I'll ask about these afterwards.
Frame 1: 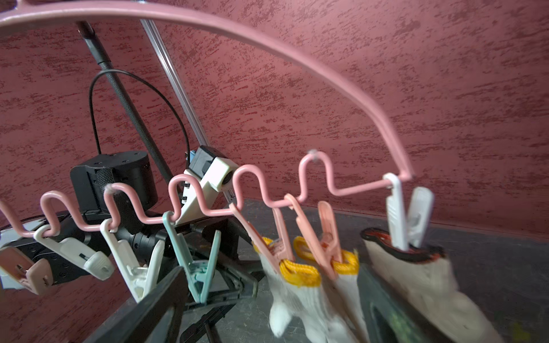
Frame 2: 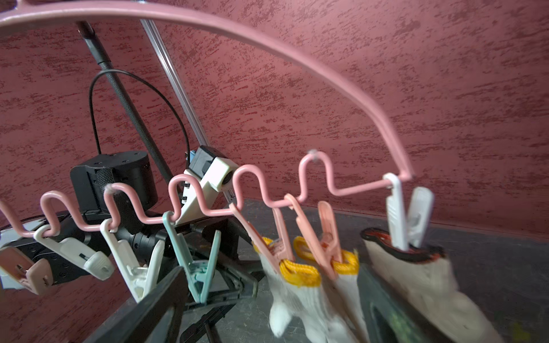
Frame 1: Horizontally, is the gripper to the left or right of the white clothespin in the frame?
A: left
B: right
B
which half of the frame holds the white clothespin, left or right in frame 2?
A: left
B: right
A
